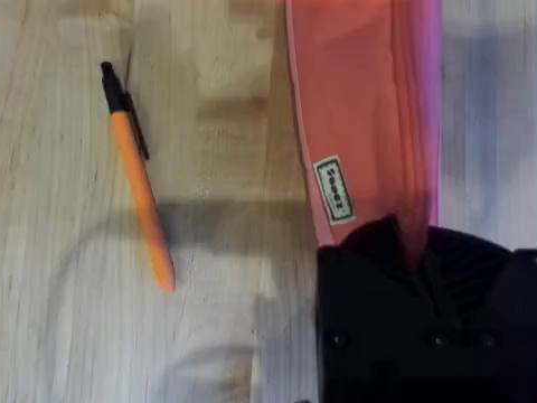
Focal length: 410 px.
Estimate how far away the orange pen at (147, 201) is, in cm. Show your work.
Physical size ≈ 14.6 cm
Endpoints: (107, 62), (173, 290)
Size in pixels = √((173 − 107)² + (290 − 62)²) = 237 px
Depth = focal length × physical size ÷ size in pixels = 410 × 14.6 ÷ 237 = 25.3 cm
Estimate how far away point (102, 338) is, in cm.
23.9
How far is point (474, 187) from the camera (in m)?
0.28
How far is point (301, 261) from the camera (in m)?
0.26
